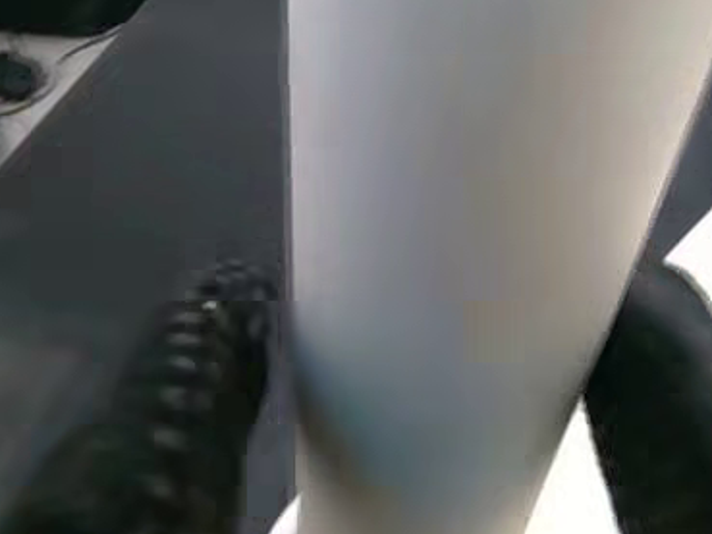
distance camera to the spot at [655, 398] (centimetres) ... 7.3
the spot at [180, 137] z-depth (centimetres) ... 27.7
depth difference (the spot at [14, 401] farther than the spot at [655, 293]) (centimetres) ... 11.6
